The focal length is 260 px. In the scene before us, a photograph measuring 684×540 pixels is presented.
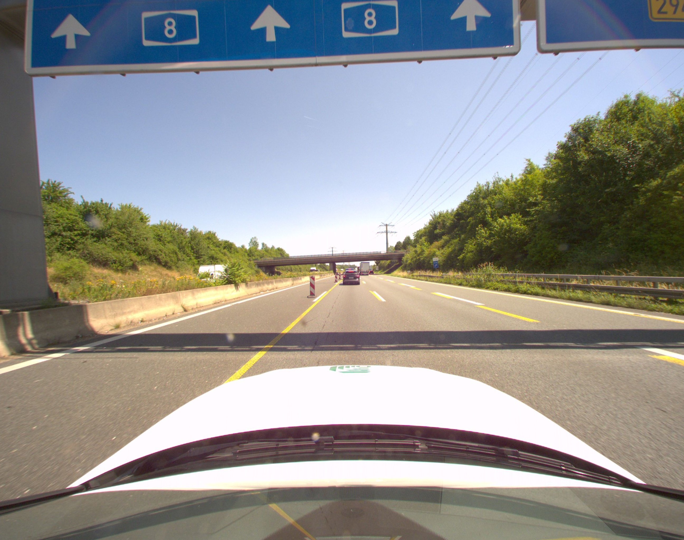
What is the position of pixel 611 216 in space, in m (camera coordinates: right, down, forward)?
(17.38, -3.35, 16.78)

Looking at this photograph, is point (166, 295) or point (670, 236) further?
point (670, 236)

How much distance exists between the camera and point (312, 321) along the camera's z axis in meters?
7.80

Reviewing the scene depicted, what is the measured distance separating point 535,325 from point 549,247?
1720 centimetres

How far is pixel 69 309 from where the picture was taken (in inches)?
238

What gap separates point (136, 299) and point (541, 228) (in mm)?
28350

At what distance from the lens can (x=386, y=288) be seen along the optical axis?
21.0 metres

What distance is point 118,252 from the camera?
3684 cm

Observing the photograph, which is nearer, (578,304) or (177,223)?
(578,304)

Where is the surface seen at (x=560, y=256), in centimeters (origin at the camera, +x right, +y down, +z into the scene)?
(1622, -88, 1945)

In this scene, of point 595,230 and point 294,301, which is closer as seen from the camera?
point 294,301

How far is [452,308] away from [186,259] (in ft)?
185

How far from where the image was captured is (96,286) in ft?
25.8

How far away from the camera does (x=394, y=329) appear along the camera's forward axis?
646 centimetres

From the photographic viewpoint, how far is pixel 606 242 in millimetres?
16966

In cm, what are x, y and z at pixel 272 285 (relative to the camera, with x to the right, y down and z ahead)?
(-617, 140, 2137)

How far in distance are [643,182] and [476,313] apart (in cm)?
1676

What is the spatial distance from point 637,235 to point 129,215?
62614 mm

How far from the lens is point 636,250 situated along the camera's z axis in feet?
48.9

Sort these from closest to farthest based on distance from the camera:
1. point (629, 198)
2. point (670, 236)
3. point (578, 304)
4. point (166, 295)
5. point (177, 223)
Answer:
point (166, 295)
point (578, 304)
point (670, 236)
point (629, 198)
point (177, 223)

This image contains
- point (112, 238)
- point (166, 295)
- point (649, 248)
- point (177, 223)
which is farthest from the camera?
point (177, 223)

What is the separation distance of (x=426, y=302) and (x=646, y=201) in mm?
14053

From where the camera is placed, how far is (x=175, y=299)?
967cm
